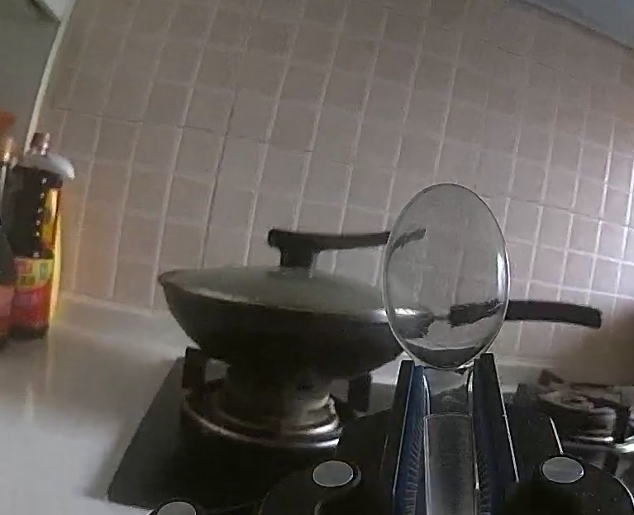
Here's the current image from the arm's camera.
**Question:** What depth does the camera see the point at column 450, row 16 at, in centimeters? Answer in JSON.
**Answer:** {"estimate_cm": 85.5}

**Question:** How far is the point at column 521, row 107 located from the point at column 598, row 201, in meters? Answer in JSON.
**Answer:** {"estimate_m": 0.257}

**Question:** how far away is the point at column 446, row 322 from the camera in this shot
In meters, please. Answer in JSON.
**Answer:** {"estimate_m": 0.117}

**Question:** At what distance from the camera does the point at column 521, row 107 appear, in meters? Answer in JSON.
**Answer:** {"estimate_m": 0.883}

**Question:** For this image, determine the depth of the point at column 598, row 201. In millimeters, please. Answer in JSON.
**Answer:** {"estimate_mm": 916}

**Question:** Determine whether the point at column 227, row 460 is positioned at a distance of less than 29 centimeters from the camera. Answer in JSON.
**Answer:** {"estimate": false}

